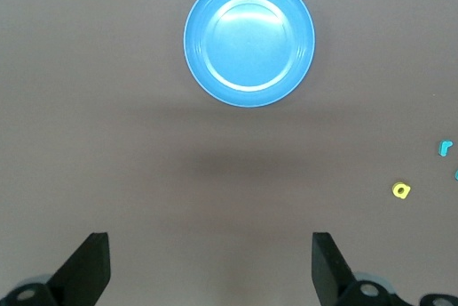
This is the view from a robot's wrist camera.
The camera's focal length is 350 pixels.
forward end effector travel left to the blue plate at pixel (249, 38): 387 mm
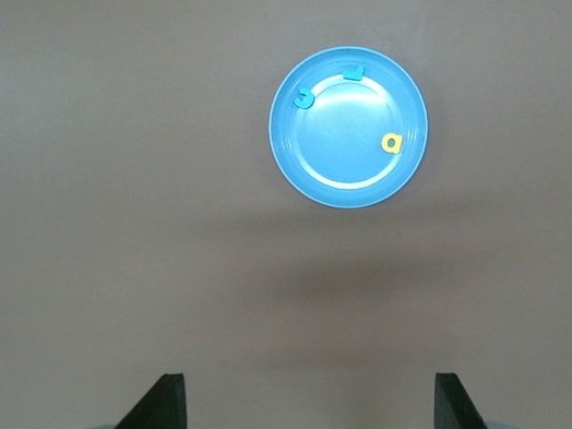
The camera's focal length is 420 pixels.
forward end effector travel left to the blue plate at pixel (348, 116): 395 mm
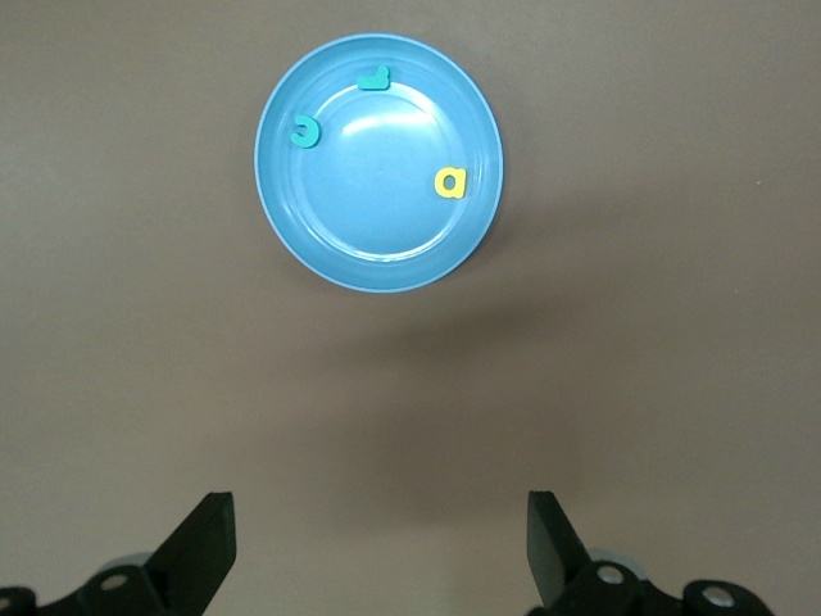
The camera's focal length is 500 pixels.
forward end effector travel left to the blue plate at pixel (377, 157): 258 mm
